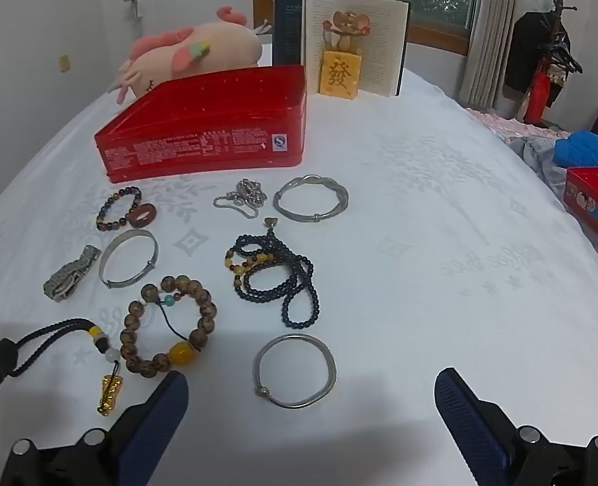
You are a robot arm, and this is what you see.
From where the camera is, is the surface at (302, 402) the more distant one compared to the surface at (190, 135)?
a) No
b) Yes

a

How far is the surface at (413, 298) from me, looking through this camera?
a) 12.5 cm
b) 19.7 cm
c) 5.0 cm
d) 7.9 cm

b

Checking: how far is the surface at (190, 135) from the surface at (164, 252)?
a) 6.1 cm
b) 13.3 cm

b

